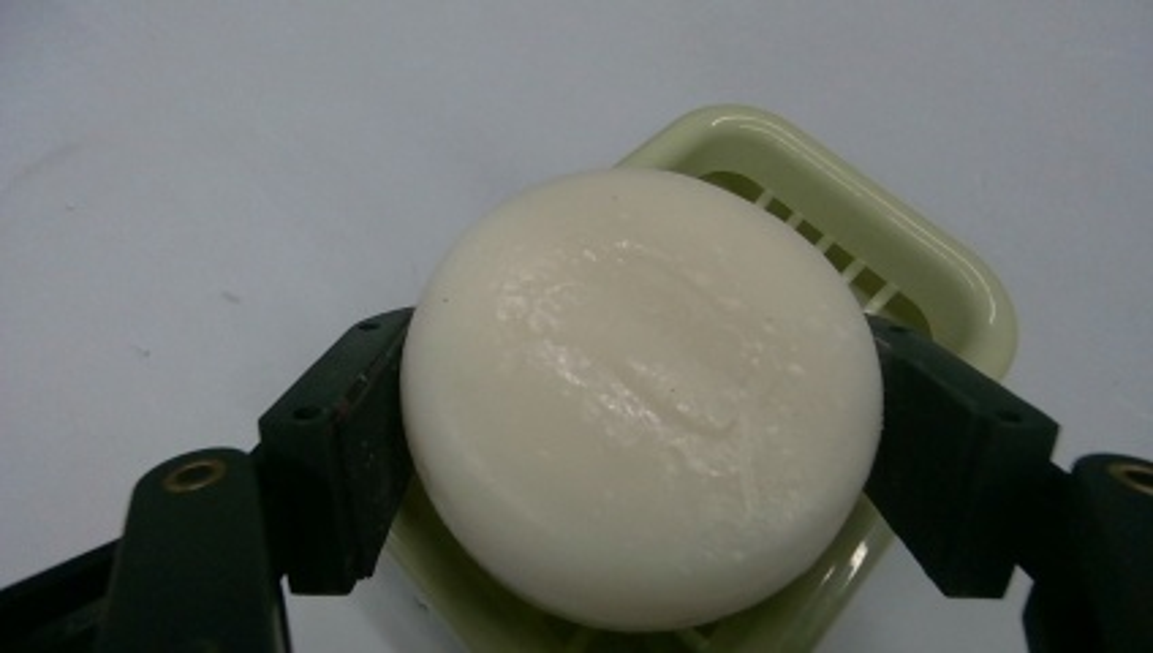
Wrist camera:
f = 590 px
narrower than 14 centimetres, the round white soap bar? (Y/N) Y.
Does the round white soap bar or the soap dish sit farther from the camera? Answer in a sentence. The more distant is the soap dish.
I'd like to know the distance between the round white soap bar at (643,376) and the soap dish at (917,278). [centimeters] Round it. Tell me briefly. About 9 centimetres apart.
